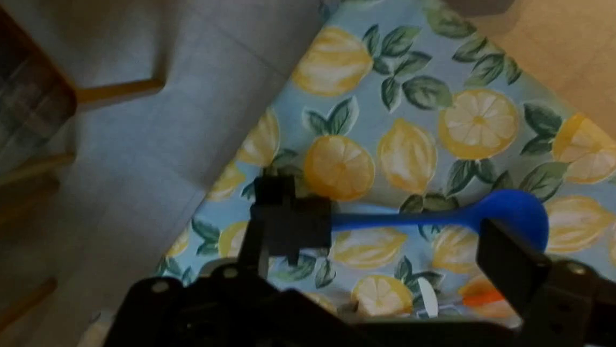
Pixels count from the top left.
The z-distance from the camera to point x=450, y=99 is 39.8 centimeters.
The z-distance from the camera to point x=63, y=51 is 118.7 centimeters.
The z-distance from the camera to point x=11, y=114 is 76.0 centimeters.
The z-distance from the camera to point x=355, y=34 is 39.1 centimeters.
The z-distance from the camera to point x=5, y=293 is 150.6 centimeters.
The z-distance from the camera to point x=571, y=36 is 103.9 centimeters.
